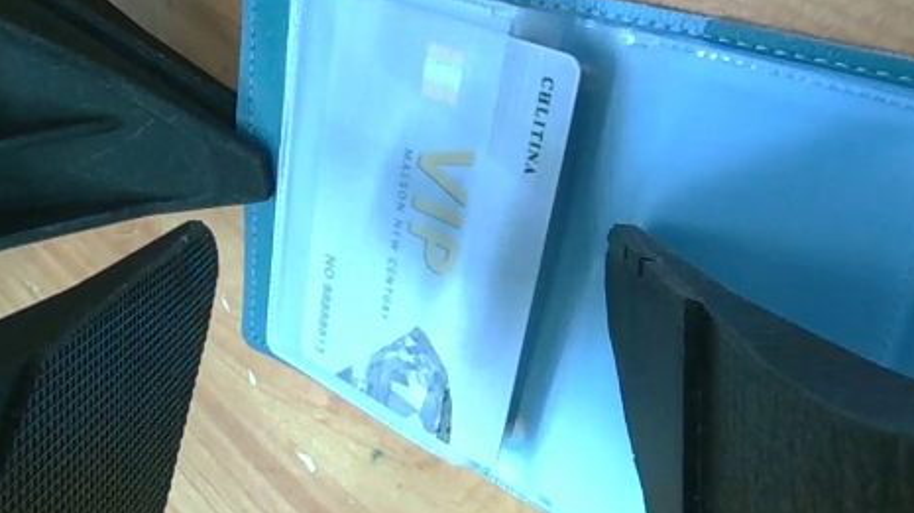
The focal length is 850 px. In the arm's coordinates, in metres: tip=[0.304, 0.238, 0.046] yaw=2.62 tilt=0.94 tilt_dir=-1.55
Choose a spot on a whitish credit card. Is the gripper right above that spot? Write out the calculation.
Whitish credit card: pixel (425, 221)
Spot straight below the gripper: (457, 231)
Gap right in the image ≈ -0.008 m
Gap up in the image ≈ 0.001 m
Image right, in the arm's axes = (cos(yaw), sin(yaw)) = (cos(2.62), sin(2.62)) = (-0.867, 0.498)
Image up, in the arm's axes = (-sin(yaw), cos(yaw)) = (-0.498, -0.867)
Move = gap right × image right + gap up × image up = -0.008 × (-0.867, 0.498) + 0.001 × (-0.498, -0.867) = (0.006, -0.005) m
Goal = tip + move = (0.304, 0.238) + (0.006, -0.005) = (0.310, 0.233) m
Length of the move = √(0.006² + (-0.005)²) = 0.008 m
Lined up (within 0.02 m)? 0.008 < 0.02, so yes
